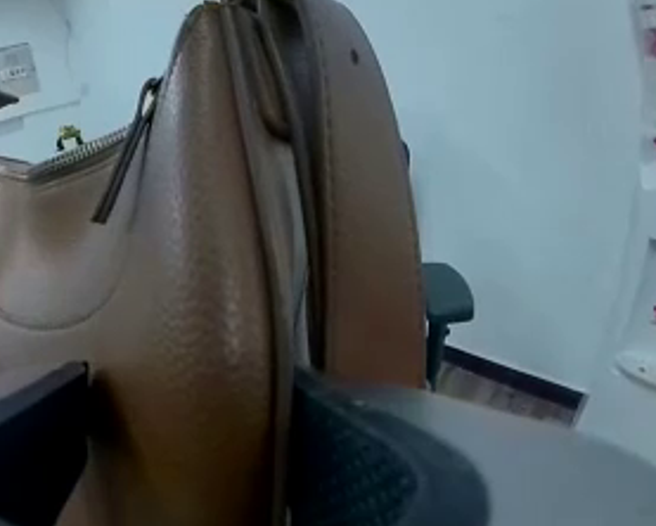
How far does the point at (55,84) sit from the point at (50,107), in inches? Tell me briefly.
Taking depth into account, the point at (50,107) and the point at (55,84) are 10.4 in apart.
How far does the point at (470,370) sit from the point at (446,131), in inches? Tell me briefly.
Taking depth into account, the point at (446,131) and the point at (470,370) are 34.0 in apart.
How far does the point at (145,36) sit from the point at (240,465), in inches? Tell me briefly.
Taking depth into account, the point at (240,465) and the point at (145,36) are 99.7 in apart.
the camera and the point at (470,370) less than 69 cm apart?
No.
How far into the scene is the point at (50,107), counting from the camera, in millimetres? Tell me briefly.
Along the camera's viewing axis, the point at (50,107) is 2610 mm out.
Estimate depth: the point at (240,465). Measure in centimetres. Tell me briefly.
From the viewpoint of this photo, the point at (240,465) is 7.7 cm away.
